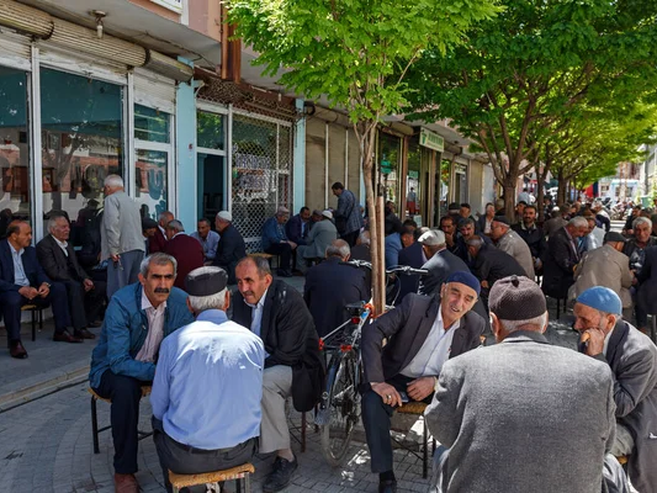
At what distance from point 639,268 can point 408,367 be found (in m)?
5.59

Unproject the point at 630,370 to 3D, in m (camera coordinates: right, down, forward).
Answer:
(1.56, 0.64, 3.22)

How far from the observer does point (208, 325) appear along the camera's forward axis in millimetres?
3112

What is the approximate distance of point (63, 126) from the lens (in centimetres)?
847

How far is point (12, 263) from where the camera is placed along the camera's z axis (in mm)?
6755

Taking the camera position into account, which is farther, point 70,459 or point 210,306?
point 70,459

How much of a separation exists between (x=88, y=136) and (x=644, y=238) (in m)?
8.00

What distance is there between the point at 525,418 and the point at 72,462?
133 inches

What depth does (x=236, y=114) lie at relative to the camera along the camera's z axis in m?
12.3

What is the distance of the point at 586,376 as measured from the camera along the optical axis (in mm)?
2085

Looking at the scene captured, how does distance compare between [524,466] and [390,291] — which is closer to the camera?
[524,466]

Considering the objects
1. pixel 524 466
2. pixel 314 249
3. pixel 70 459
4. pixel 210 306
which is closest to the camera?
pixel 524 466

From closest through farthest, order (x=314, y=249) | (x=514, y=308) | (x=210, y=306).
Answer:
(x=514, y=308)
(x=210, y=306)
(x=314, y=249)

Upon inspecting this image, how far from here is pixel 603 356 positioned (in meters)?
3.32

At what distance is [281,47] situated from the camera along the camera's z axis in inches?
196

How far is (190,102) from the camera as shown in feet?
35.4

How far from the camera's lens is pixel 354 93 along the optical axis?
5161 mm

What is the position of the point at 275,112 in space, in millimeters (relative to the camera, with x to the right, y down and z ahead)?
(-1155, -2910, 13371)

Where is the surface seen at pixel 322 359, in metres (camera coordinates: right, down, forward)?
(-0.05, 0.81, 4.45)

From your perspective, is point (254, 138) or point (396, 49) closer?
point (396, 49)

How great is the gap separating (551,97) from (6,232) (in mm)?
10950

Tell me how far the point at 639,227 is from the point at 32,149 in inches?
321

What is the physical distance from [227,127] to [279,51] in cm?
728
